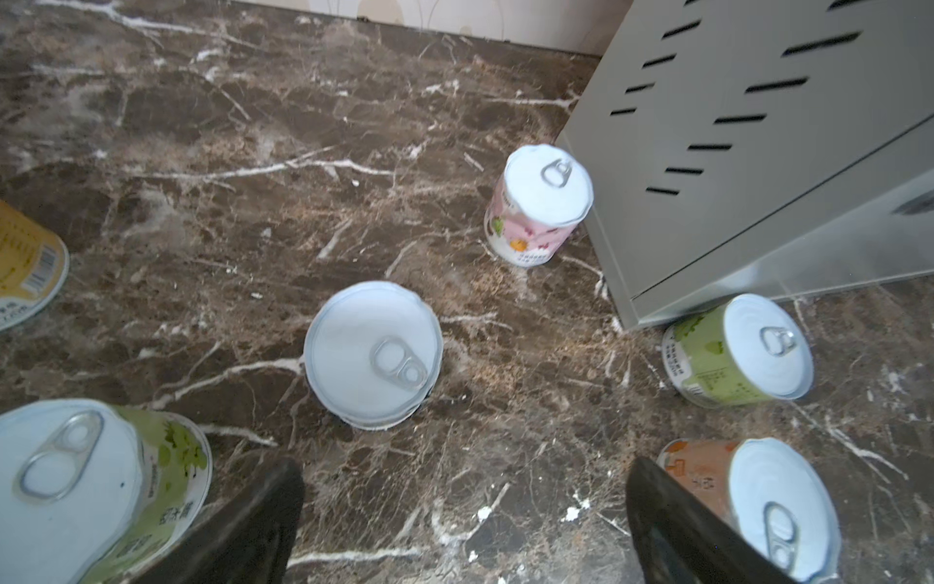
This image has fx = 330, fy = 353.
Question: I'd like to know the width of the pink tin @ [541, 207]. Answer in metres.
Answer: 0.068 m.

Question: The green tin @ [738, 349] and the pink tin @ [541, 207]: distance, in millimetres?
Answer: 172 mm.

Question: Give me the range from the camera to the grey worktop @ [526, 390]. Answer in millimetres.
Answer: 254 mm.

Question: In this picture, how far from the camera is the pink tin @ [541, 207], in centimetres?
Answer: 24.8 cm.

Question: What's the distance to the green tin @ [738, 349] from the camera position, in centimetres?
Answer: 23.6 cm.

